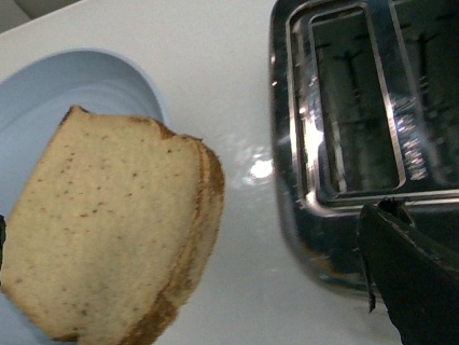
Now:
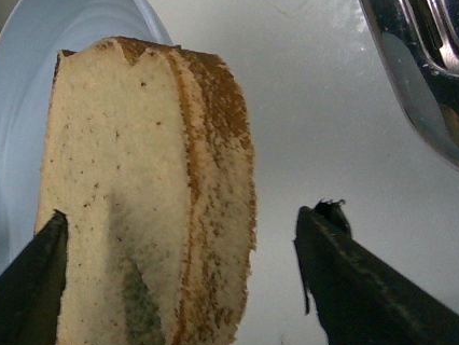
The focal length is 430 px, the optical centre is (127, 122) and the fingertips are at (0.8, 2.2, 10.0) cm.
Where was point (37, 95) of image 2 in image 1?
[21, 128]
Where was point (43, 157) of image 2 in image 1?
[30, 176]
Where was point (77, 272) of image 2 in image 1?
[59, 260]
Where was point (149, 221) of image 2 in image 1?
[152, 228]
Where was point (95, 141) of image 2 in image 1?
[105, 175]
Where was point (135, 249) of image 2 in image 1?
[135, 243]
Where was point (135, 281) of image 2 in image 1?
[131, 262]
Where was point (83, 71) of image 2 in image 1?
[106, 128]
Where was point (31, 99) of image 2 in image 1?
[15, 129]
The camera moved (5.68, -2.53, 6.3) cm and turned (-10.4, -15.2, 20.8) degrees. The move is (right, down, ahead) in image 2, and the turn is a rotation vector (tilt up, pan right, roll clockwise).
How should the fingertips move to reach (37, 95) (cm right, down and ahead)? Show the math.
Match in image 1: (21, 128)
Lens distortion: small
Without the rotation = (21, 128) rotated by (10.4, 15.2, -20.8) degrees = (129, 68)
Disparity in x = 129 - 37 = 92 px
Pixels from centre = 129 - 127 = 2 px
Depth = (focal length * move right - pixels from centre * move ahead) / disparity = (430 * 5.68 - 2 * 6.3) / 92 = (2442.4 - 12.6) / 92 = 2429.8 / 92 = 26.4 cm
Right of the camera = (x - centre x) * depth / focal length = (37 - 127) * 26.4 / 430 = -5.5 cm
Down from the camera = (y - centre y) * depth / focal length = (95 - 122) * 26.4 / 430 = -1.7 cm
Offset = (right, down, depth) - fingertips = (-5.5, -1.7, 26.4) - (0.8, 2.2, 10.0) = (-6.3, -3.9, 16.4) cm
Would closing now pinch that exact spot? no
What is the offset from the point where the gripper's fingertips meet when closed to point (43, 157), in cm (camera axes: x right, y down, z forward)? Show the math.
Match in image 1: (30, 176)
Lens distortion: small
Without the rotation = (30, 176) rotated by (10.4, 15.2, -20.8) degrees = (155, 108)
Disparity in x = 155 - 43 = 112 px
Pixels from centre = 155 - 127 = 28 px
Depth = (focal length * move right - pixels from centre * move ahead) / disparity = (430 * 5.68 - 28 * 6.3) / 112 = (2442.4 - 176.4) / 112 = 2266 / 112 = 20.2 cm
Right of the camera = (x - centre x) * depth / focal length = (43 - 127) * 20.2 / 430 = -3.9 cm
Down from the camera = (y - centre y) * depth / focal length = (157 - 122) * 20.2 / 430 = 1.6 cm
Offset = (right, down, depth) - fingertips = (-3.9, 1.6, 20.2) - (0.8, 2.2, 10.0) = (-4.7, -0.6, 10.2) cm
Would closing now pinch that exact spot? no
